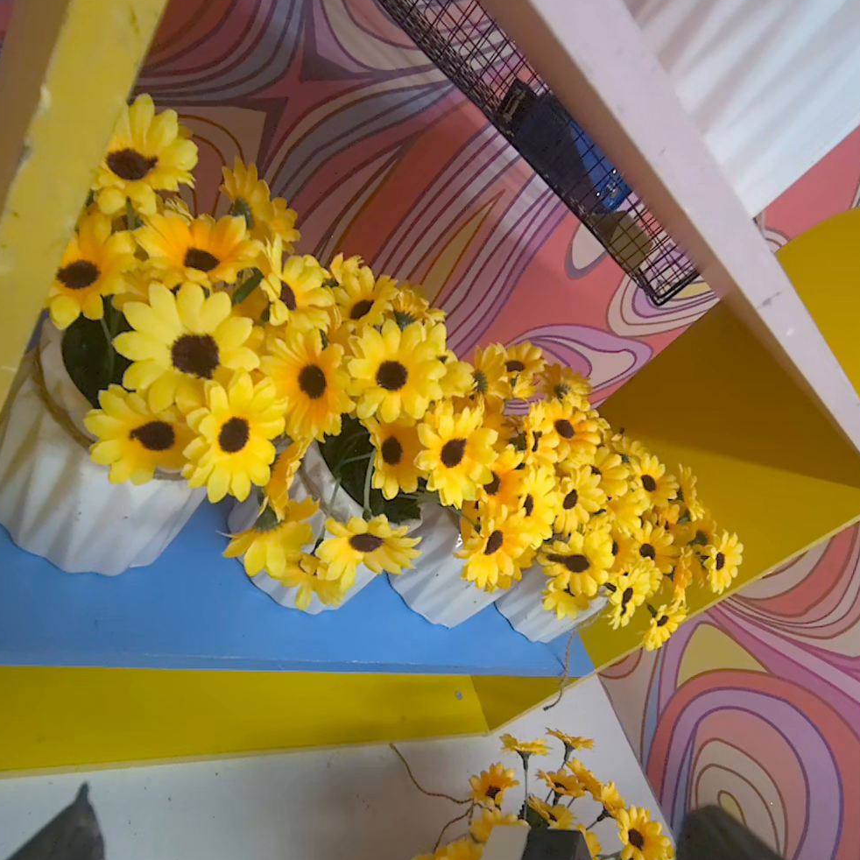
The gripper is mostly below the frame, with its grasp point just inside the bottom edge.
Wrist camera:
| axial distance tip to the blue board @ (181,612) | 173 millimeters. |
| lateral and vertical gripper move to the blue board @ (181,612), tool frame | 100 millimeters left, 87 millimeters down. |
